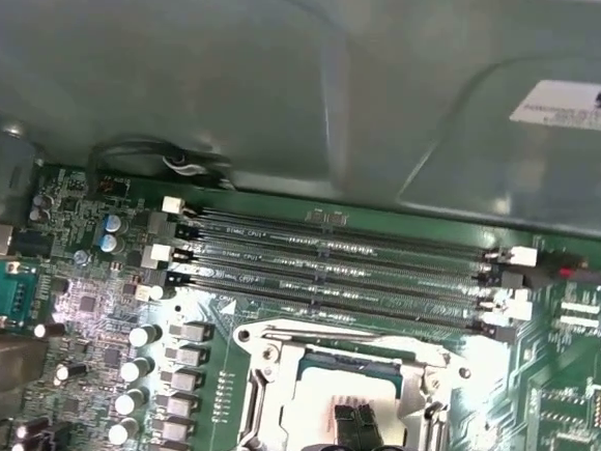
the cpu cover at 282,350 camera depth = 169 millimeters
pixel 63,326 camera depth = 184 millimeters
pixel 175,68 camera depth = 91 millimeters
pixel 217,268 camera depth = 181 millimeters
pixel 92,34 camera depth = 82 millimeters
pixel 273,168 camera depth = 160 millimeters
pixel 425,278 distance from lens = 173 millimeters
